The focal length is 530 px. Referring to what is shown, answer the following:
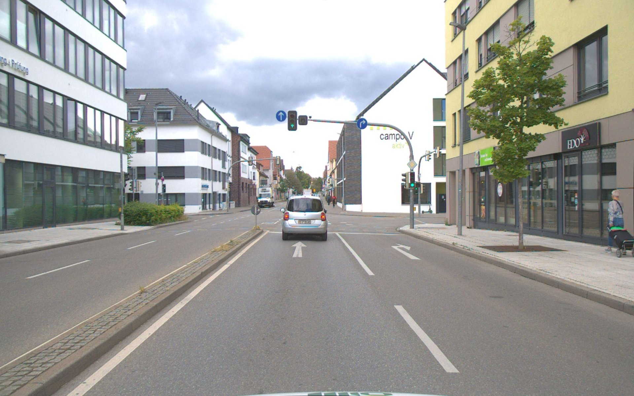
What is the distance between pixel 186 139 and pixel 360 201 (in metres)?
19.9

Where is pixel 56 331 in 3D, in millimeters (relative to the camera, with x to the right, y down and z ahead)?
(-2967, 1460, 5955)

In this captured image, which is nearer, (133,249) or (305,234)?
(133,249)

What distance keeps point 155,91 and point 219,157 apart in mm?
12551

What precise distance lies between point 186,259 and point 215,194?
5518 cm

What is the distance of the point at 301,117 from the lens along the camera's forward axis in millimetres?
28958

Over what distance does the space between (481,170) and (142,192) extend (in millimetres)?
40459

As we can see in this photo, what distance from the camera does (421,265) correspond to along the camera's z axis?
1211cm

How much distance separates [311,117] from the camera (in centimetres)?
2908

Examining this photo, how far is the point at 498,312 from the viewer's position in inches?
284

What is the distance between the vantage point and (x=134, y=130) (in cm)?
5675

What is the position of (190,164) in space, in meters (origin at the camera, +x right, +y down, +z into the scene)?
(-14.22, -3.08, 57.39)

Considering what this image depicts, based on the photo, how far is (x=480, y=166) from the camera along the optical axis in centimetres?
2762

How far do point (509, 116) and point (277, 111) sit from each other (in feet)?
52.1

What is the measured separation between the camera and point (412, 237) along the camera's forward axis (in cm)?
2194

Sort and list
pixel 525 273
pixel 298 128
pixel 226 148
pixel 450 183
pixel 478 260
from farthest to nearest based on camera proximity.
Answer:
pixel 226 148 → pixel 450 183 → pixel 298 128 → pixel 478 260 → pixel 525 273

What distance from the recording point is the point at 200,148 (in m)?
58.6

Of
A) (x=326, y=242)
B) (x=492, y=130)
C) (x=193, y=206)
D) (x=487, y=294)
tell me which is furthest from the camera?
(x=193, y=206)

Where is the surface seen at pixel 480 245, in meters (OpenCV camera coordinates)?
(4.89, 1.49, 16.45)

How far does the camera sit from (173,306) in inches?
288

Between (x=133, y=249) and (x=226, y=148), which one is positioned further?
(x=226, y=148)

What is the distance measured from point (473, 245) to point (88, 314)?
1230cm
